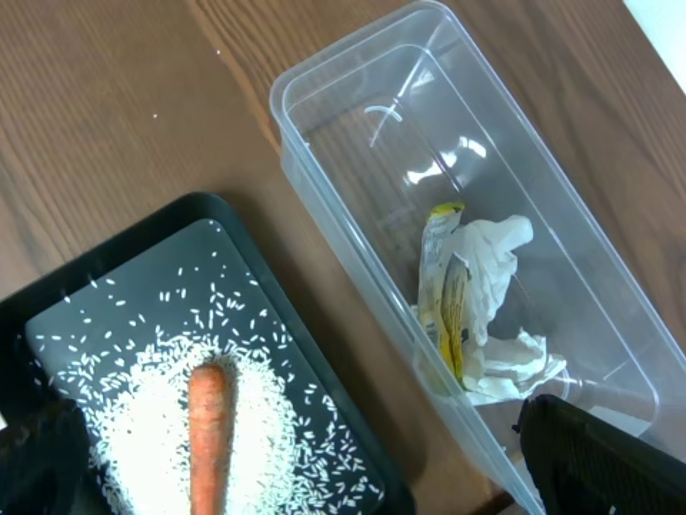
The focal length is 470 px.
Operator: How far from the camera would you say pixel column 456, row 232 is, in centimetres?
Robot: around 33.0 cm
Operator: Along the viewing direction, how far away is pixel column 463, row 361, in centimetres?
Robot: around 30.4 cm
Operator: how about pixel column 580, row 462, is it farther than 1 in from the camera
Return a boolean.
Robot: true
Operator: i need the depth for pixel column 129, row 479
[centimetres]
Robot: around 30.8 cm
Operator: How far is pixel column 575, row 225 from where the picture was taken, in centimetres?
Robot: around 30.7 cm
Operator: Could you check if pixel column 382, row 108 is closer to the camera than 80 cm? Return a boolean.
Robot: true
